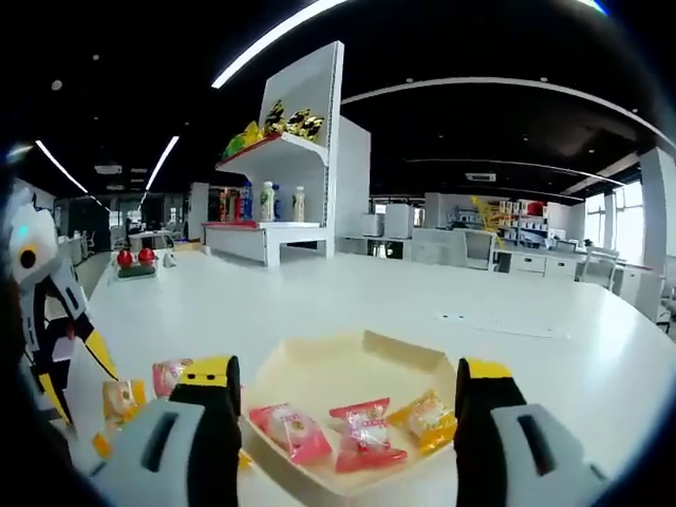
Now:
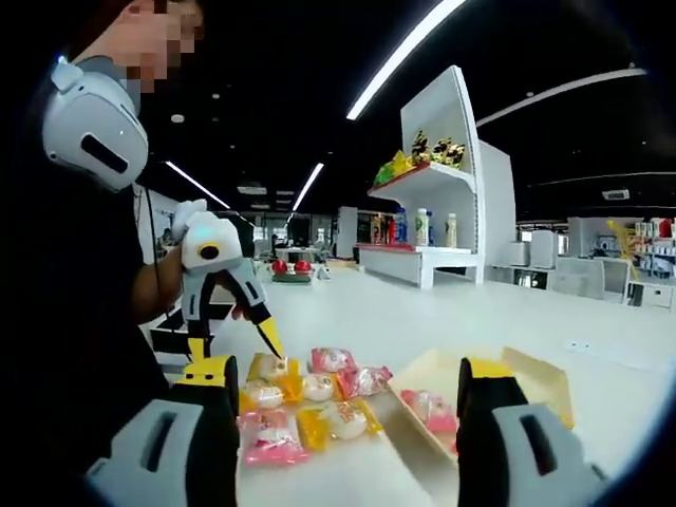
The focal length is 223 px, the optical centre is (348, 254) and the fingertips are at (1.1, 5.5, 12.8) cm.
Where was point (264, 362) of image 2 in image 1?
[111, 392]
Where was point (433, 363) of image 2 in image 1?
[285, 364]
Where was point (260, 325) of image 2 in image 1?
[87, 343]
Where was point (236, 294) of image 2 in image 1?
[63, 304]
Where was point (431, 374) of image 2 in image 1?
[284, 380]
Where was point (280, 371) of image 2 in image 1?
[127, 401]
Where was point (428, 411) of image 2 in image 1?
[286, 435]
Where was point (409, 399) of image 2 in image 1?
[262, 421]
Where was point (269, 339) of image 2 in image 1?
[101, 360]
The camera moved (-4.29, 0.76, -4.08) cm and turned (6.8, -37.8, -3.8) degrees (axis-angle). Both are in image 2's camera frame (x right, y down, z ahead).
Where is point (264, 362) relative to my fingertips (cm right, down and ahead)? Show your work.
In image 1: (111, 392)
Lens distortion: too large to triangulate
Estimated depth ≈ 23.0 cm
Right of the camera ≈ -10.0 cm
Down from the camera ≈ 12.9 cm
From the fingertips = (right, down, depth) - fingertips = (-10.0, 12.9, 23.0) - (1.1, 5.5, 12.8) = (-11.1, 7.4, 10.2) cm
Between the fingers? no
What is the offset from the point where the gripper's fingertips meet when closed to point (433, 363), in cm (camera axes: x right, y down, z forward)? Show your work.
In image 1: (285, 364)
Lens distortion: too large to triangulate
Estimated depth ≈ 24.5 cm
Right of the camera ≈ 10.9 cm
Down from the camera ≈ 13.9 cm
From the fingertips = (right, down, depth) - fingertips = (10.9, 13.9, 24.5) - (1.1, 5.5, 12.8) = (9.8, 8.4, 11.7) cm
Between the fingers? no
